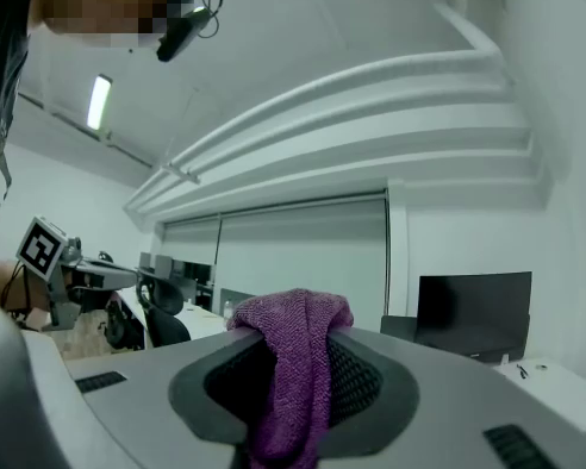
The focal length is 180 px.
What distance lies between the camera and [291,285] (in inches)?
56.12

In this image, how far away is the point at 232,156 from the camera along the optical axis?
50.54 inches

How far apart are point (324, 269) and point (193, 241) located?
191.0cm

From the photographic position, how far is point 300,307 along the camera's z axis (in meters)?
0.095

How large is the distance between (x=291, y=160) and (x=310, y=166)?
0.152 meters

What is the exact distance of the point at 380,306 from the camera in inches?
41.55

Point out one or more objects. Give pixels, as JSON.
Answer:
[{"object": "cloth", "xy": [290, 404]}]

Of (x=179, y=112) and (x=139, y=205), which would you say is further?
(x=139, y=205)

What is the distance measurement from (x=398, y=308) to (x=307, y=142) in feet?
4.005

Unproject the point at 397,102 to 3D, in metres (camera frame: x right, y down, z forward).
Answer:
(0.505, -0.642, 0.683)

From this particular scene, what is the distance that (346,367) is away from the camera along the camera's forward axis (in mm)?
71

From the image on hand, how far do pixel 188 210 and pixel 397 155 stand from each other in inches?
93.62

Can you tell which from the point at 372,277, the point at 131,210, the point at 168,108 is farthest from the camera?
the point at 131,210

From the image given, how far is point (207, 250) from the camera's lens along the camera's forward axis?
6.895 feet

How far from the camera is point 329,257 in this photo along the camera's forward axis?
1310mm

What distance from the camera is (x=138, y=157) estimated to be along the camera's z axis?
3134mm

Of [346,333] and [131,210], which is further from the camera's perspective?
[131,210]

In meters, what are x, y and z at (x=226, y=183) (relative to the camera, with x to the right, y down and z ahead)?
(-0.664, -0.507, 1.713)
